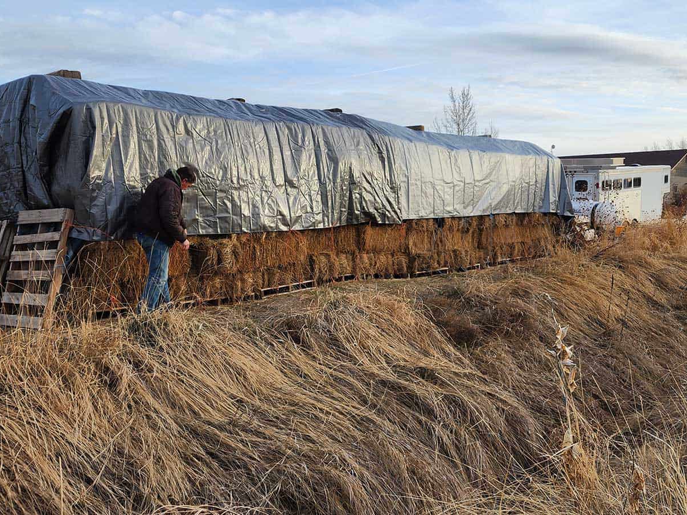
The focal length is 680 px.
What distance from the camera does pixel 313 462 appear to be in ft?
14.9

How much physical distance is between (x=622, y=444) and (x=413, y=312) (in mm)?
2663

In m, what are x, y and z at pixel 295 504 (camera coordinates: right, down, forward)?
(-0.30, 1.55, 4.27)

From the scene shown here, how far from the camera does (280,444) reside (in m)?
4.61

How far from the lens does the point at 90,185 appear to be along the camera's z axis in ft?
22.3

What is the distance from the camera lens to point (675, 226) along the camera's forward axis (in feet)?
48.9

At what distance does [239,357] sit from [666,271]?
8479 millimetres

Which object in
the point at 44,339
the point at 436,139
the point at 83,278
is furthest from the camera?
the point at 436,139

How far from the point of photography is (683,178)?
49138mm

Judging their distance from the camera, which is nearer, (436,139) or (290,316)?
(290,316)

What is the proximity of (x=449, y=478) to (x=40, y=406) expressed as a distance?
2.83 meters

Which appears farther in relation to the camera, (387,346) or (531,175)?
(531,175)

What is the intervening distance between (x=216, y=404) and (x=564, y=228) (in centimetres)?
1183

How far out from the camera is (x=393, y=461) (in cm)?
480

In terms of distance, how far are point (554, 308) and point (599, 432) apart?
308 cm

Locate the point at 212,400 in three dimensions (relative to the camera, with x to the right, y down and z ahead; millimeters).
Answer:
(-975, 1068, 5047)

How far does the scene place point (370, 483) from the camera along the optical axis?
4508mm

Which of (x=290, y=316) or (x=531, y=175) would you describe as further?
(x=531, y=175)

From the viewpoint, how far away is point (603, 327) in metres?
8.86

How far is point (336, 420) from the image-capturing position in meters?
5.10

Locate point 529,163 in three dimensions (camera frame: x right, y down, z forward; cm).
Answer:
(387, -196, 1435)

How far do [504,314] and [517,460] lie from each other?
271 centimetres

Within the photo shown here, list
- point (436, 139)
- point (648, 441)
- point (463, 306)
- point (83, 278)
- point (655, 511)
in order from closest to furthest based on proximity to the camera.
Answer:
point (655, 511) < point (648, 441) < point (83, 278) < point (463, 306) < point (436, 139)
